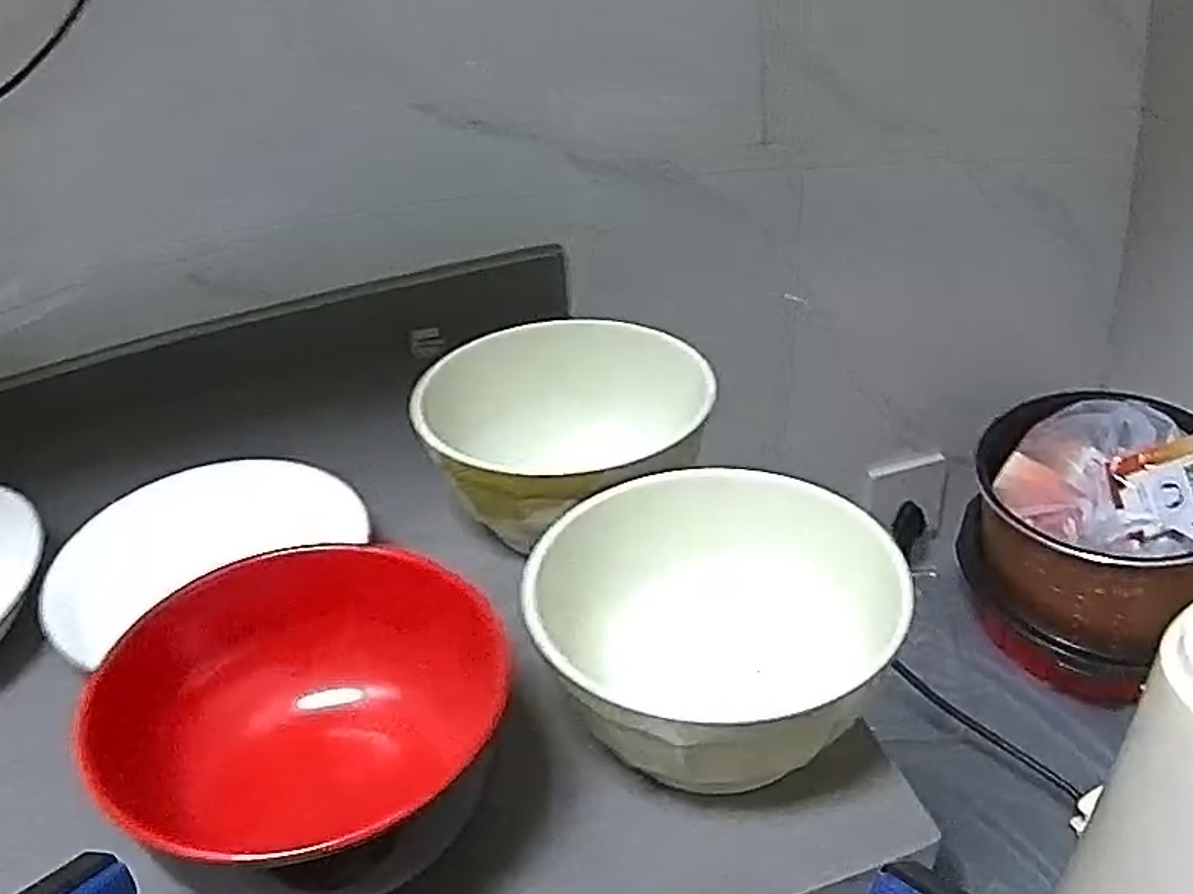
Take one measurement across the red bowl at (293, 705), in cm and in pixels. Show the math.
Physical size ~ 16.0 cm
Edges: (81, 775), (505, 634)
Size in pixels = sqrt((505 - 81)**2 + (775 - 634)**2) = 447 px
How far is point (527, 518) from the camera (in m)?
0.514
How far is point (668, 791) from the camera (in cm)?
43.5
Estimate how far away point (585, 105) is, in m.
0.689
